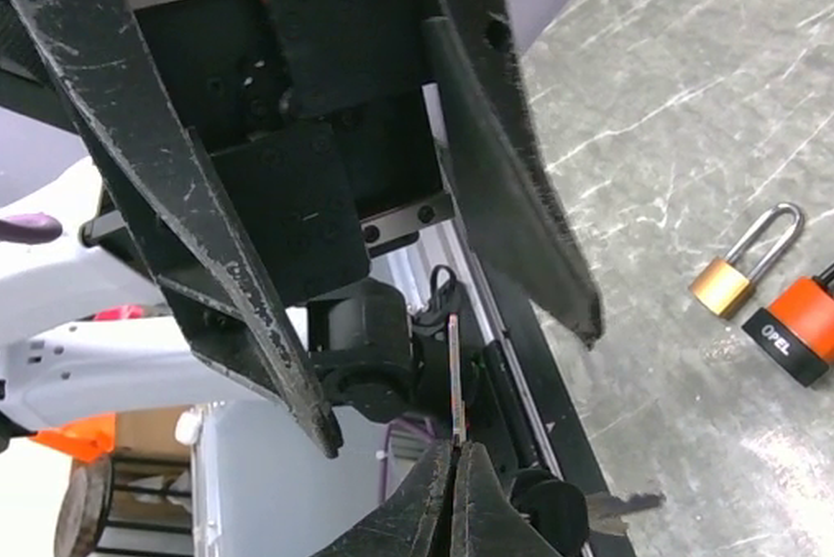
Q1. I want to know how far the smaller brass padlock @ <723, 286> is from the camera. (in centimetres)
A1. 37.8 centimetres.

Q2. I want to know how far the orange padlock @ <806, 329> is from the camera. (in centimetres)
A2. 32.7 centimetres.

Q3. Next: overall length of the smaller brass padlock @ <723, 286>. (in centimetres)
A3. 7.5 centimetres.

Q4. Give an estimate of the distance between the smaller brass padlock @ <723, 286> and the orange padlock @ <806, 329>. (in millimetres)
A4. 63 millimetres.

